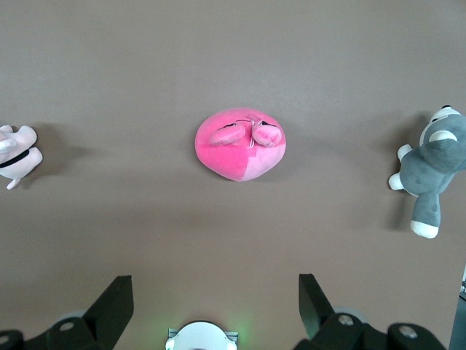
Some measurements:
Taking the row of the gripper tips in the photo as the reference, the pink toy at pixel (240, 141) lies above it.
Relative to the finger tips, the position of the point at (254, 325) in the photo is lower.
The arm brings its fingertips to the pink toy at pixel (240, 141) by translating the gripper 2.5 cm to the right, 8.1 cm up and 36.5 cm forward.
